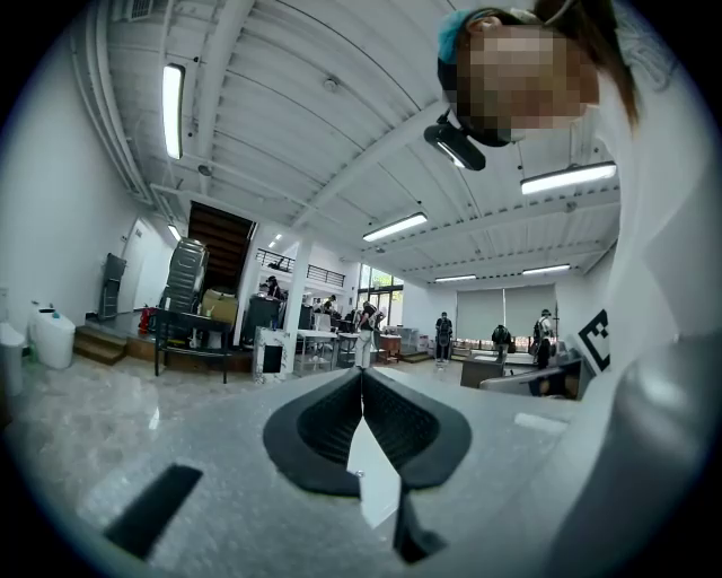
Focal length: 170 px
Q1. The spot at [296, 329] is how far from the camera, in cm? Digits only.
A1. 295.6

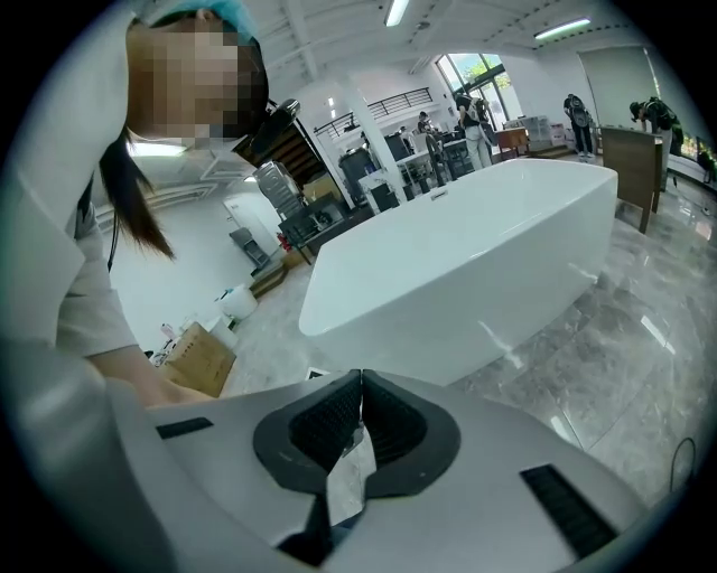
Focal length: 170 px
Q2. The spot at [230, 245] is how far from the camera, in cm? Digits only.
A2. 327.4

